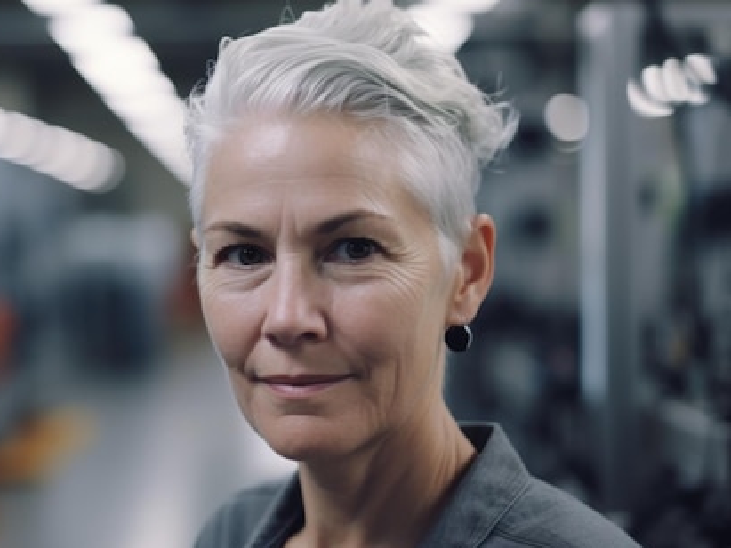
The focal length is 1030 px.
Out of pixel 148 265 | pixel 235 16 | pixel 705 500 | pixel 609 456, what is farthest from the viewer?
pixel 148 265

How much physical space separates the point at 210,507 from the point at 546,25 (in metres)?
3.38

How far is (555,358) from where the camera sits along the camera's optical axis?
16.9ft

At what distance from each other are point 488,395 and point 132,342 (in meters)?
7.89

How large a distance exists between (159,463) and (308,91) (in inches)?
247

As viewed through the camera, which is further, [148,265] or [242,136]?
[148,265]

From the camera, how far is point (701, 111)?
3.60m

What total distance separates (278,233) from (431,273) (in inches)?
6.1

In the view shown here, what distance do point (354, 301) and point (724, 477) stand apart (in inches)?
64.1

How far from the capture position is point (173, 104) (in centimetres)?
1035

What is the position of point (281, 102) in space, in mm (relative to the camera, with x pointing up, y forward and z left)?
(161, 968, 78)

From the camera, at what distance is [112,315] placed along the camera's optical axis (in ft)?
45.6

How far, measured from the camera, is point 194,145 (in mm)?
1084

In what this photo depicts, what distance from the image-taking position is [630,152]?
9.72 feet

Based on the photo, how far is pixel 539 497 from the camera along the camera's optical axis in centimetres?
106

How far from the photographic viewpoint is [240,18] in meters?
7.24

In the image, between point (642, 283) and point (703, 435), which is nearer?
point (703, 435)

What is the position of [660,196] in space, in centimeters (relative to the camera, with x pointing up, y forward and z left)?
(30, 402, -115)

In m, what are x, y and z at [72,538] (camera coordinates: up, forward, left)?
(-1.34, 5.23, 1.49)

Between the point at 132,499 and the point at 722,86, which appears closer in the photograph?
the point at 722,86

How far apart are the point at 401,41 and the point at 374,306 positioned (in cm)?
26

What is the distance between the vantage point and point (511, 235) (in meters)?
6.47

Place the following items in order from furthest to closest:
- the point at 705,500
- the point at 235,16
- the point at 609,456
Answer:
the point at 235,16
the point at 609,456
the point at 705,500
